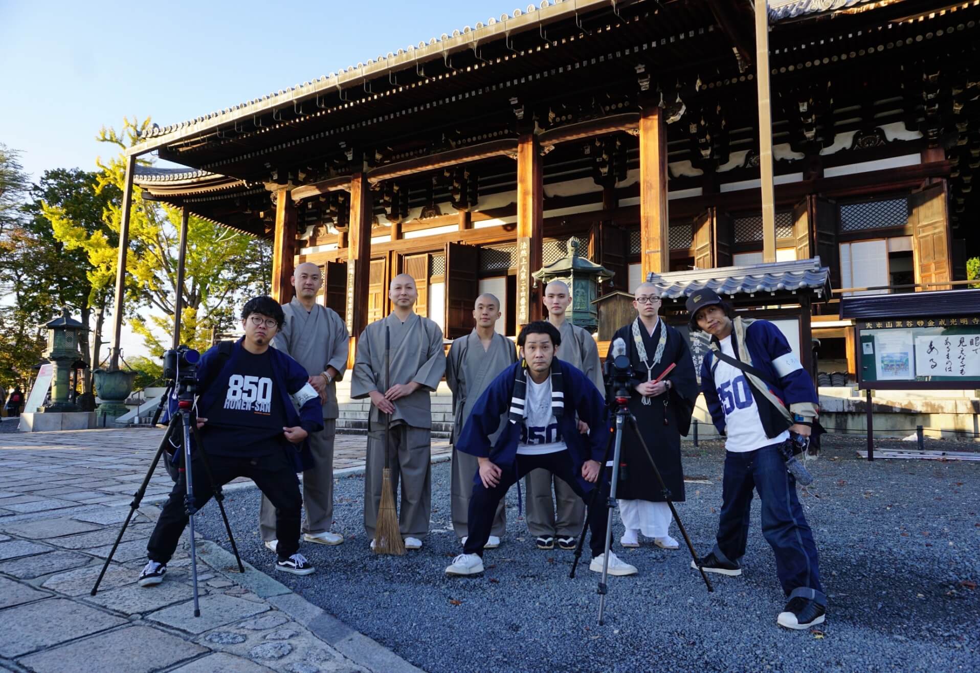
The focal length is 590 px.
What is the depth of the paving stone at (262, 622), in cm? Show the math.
Edges: (238, 628), (282, 615)
Physical span ≈ 18.8 cm
Apparent span = √((282 - 238)² + (628 - 615)²) = 46 px
Depth = focal length × physical span / apparent span = 590 × 18.8 / 46 = 241.1 cm
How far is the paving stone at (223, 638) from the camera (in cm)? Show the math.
Edges: (204, 637), (247, 638)
Physical span ≈ 16.2 cm
Apparent span = √((247 - 204)² + (638 - 637)²) = 43 px
Depth = focal length × physical span / apparent span = 590 × 16.2 / 43 = 222.3 cm
